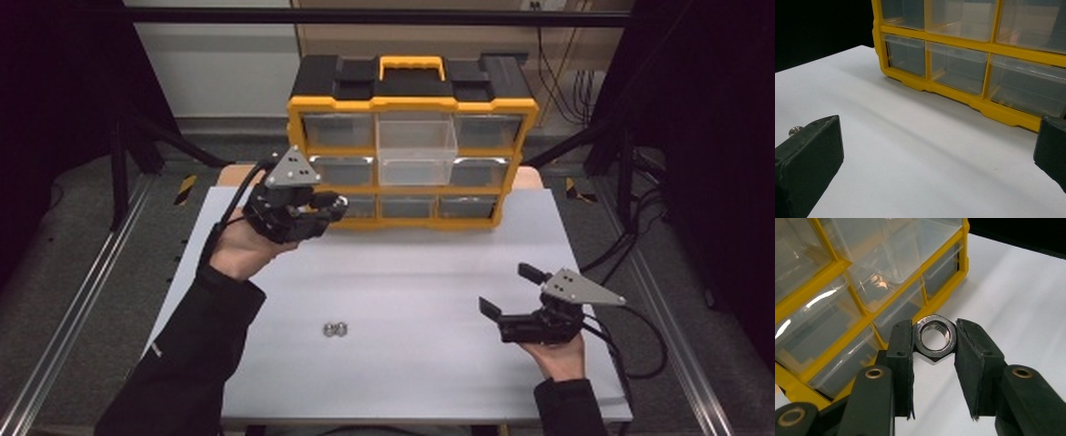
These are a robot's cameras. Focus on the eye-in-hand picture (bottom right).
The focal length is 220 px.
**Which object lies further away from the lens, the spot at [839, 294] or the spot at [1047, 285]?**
The spot at [1047, 285]

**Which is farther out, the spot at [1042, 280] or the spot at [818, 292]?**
The spot at [1042, 280]

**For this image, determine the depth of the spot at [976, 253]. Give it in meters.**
About 0.546 m

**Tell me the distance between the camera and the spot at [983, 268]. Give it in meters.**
About 0.511 m

